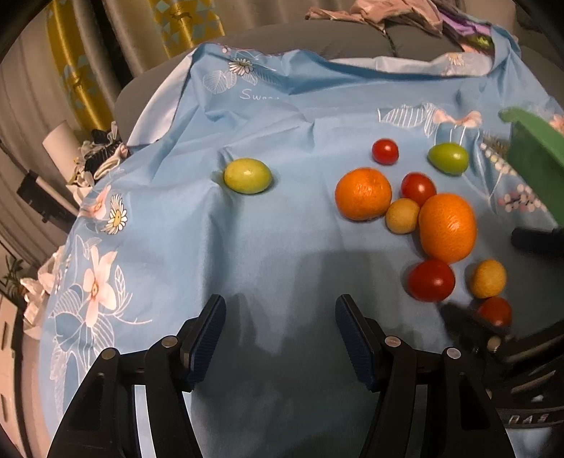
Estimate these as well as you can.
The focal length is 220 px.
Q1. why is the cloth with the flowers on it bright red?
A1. it isn't red, the flowery cloth is light blue.

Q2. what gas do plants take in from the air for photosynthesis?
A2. plants take in carbon dioxide for photosynthesis.

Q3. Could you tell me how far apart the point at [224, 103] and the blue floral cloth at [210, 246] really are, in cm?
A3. about 38.7 centimeters

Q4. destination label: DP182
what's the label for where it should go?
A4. the destination label is DP182.

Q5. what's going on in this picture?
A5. a bunch of small round fruit- or tomato-like things in red, orange, green and tan sit on a blue floral cloth, with black gripper fingers reaching in from the bottom.

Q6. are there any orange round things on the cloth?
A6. yes, there are.

